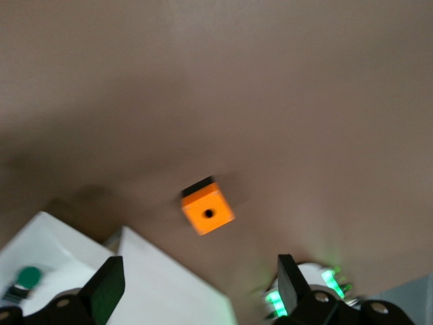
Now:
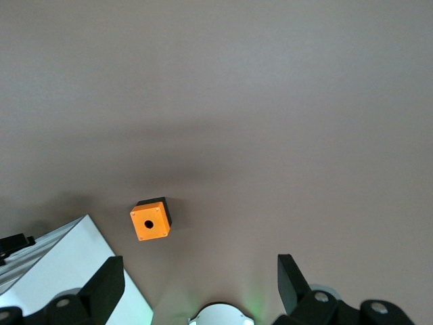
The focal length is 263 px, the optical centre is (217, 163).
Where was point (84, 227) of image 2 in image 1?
[131, 241]
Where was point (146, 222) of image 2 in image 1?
[205, 212]
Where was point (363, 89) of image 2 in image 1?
out of view
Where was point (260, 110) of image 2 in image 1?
[306, 34]
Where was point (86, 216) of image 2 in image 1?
[126, 228]
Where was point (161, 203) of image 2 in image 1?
[213, 185]
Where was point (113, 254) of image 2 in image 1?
[168, 257]
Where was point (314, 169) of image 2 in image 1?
[376, 90]
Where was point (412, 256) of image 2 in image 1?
out of view
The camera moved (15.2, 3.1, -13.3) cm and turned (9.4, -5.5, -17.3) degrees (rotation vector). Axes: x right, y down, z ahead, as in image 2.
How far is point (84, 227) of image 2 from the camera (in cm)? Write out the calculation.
Same point in image 1: (131, 241)
Lens distortion: small
With the camera's turn undone = (131, 241) rotated by (-9.4, 5.5, 17.3) degrees = (128, 260)
Shift in x = 128 - 84 = 44 px
Pixels from centre = 128 - 217 = -89 px
Depth = (focal length * move right - pixels from centre * move ahead) / shift = (263 * 15.2 - (-89) * (-13.3)) / 44 = (3997.6 - 1183.7) / 44 = 2813.9 / 44 = 64.0 cm
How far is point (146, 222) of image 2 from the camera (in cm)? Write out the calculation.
Same point in image 1: (205, 212)
Lens distortion: small
With the camera's turn undone = (205, 212) rotated by (-9.4, 5.5, 17.3) degrees = (209, 255)
Shift in x = 209 - 146 = 63 px
Pixels from centre = 209 - 217 = -8 px
Depth = (focal length * move right - pixels from centre * move ahead) / shift = (263 * 15.2 - (-8) * (-13.3)) / 63 = (3997.6 - 106.4) / 63 = 3891.2 / 63 = 61.8 cm
